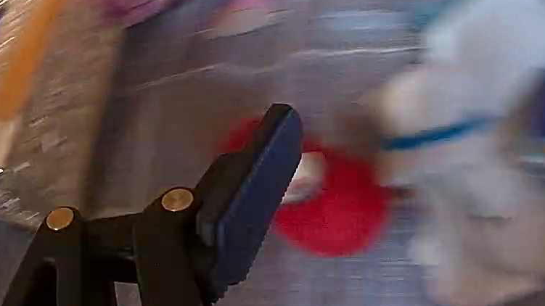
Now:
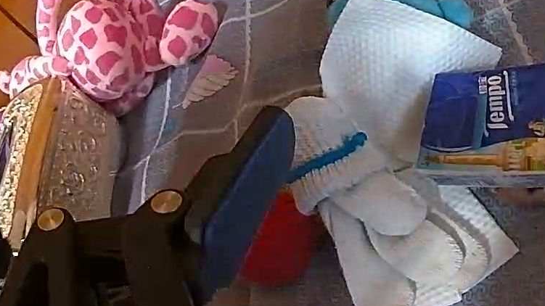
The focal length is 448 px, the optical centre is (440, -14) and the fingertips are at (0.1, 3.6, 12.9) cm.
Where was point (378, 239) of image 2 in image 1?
[468, 219]
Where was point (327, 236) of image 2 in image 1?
[412, 211]
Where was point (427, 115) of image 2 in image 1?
[543, 105]
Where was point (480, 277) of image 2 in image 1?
out of view
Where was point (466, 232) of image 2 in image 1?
out of view
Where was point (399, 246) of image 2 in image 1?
[488, 229]
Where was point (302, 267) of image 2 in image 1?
[366, 242]
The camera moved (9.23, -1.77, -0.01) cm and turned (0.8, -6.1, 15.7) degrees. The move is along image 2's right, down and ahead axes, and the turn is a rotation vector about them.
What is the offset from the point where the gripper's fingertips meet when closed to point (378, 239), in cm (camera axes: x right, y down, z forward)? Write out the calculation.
Same point in image 1: (468, 219)
Lens distortion: too large to triangulate
Depth ≈ 17.8 cm
Right of the camera ≈ -2.8 cm
Down from the camera ≈ 11.4 cm
Offset = (right, down, depth) − fingertips = (-2.8, 11.4, 17.8) − (0.1, 3.6, 12.9) = (-2.9, 7.8, 4.9) cm
Would closing now pinch that exact spot? no
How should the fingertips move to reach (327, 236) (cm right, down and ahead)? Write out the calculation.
Same point in image 1: (412, 211)
Lens distortion: too large to triangulate
Depth ≈ 21.2 cm
Right of the camera ≈ -6.2 cm
Down from the camera ≈ 13.7 cm
Offset = (right, down, depth) − fingertips = (-6.2, 13.7, 21.2) − (0.1, 3.6, 12.9) = (-6.3, 10.1, 8.3) cm
Would closing now pinch that exact spot? no
